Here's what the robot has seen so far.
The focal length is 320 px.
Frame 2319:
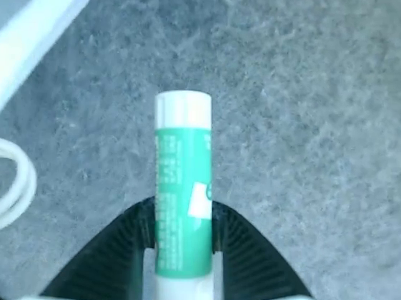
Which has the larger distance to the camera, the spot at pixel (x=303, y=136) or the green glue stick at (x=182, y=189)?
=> The spot at pixel (x=303, y=136).
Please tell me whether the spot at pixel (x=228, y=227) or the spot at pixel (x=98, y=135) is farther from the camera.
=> The spot at pixel (x=98, y=135).
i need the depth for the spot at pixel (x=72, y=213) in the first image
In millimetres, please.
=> Approximately 231 millimetres.
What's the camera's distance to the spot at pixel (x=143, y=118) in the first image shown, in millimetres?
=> Approximately 208 millimetres.
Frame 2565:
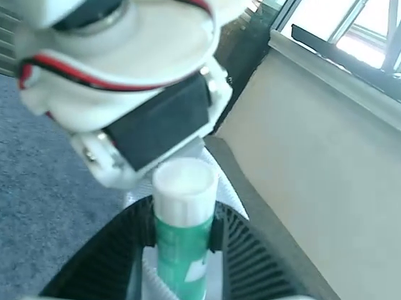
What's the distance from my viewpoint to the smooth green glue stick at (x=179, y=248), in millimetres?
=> Approximately 112 millimetres.
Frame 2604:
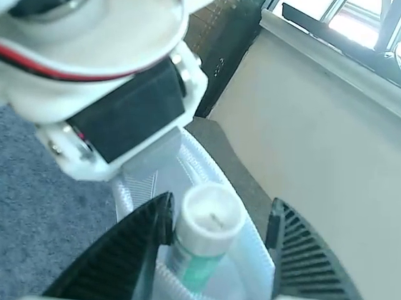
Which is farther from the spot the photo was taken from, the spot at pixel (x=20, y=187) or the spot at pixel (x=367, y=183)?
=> The spot at pixel (x=367, y=183).
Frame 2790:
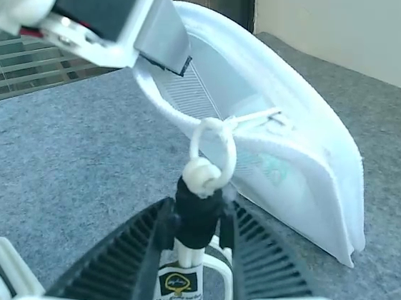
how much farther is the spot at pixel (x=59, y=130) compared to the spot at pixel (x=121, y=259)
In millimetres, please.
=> Approximately 364 millimetres.
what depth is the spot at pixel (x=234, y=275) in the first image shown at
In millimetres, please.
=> Approximately 90 millimetres.
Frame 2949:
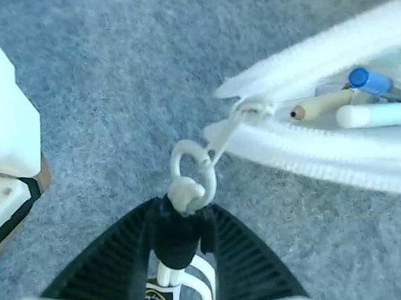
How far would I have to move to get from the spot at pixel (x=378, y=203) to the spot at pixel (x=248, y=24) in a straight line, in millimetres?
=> Approximately 175 millimetres.
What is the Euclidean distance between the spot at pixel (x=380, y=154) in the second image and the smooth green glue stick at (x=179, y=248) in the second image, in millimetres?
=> Approximately 493 millimetres.
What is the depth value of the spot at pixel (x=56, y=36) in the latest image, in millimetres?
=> Approximately 235 millimetres.
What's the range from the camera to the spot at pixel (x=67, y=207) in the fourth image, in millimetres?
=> Approximately 328 millimetres.
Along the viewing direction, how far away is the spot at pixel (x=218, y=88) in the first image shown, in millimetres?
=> Approximately 202 millimetres.
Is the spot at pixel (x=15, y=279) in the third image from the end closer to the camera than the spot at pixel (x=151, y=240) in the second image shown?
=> No.
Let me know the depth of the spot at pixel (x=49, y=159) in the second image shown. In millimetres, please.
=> Approximately 417 millimetres.
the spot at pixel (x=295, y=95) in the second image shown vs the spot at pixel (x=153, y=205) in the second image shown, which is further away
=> The spot at pixel (x=295, y=95) in the second image shown.
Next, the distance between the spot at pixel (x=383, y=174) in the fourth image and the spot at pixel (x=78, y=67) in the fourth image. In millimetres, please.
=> Approximately 667 millimetres.
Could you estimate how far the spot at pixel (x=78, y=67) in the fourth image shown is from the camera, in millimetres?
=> Approximately 754 millimetres.
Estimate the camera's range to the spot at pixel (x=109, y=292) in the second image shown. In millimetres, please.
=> Approximately 83 millimetres.
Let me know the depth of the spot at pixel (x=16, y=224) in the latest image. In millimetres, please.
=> Approximately 192 millimetres.
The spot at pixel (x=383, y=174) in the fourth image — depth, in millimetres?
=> Approximately 348 millimetres.
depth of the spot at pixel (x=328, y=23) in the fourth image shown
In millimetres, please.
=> Approximately 610 millimetres.
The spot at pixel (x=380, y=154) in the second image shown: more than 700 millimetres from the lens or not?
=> No.
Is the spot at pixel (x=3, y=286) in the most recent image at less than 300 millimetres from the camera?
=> Yes.
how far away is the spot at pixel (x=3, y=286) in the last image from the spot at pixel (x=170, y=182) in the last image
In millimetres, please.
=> Approximately 112 millimetres.
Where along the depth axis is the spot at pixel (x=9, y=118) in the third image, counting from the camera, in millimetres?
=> Approximately 374 millimetres.
